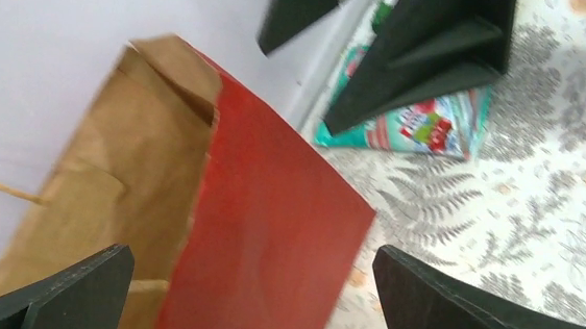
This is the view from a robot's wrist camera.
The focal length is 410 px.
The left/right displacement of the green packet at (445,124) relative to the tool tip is 7.3 in to the right.
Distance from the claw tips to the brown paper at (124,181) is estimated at 7.0 in.
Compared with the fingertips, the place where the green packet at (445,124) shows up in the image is higher.
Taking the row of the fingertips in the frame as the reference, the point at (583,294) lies below it.
